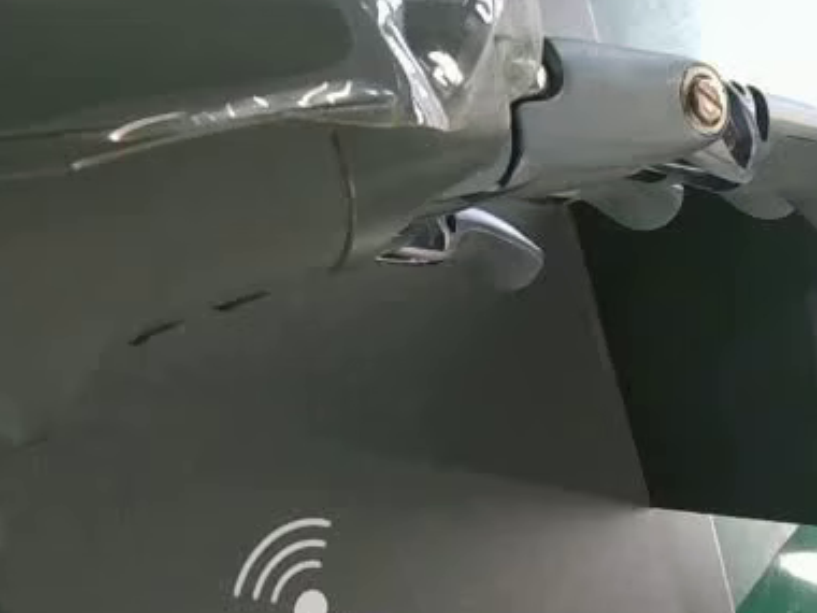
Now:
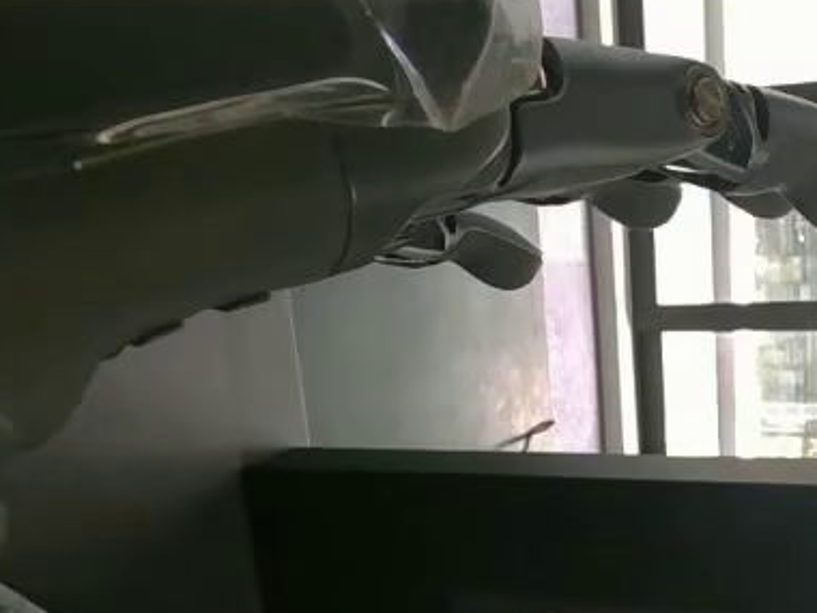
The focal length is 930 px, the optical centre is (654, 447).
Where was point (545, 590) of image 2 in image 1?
out of view
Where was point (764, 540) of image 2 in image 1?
out of view
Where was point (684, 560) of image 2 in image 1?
out of view
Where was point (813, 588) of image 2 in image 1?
out of view
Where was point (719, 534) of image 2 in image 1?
out of view
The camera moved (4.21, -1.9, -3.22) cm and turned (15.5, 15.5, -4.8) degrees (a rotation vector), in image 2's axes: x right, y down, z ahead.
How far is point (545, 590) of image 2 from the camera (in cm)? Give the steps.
Same point in image 1: out of view, so can't triangulate
Depth: about 33.0 cm
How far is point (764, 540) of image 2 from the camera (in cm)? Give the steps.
Same point in image 1: out of view, so can't triangulate
Depth: about 30.1 cm
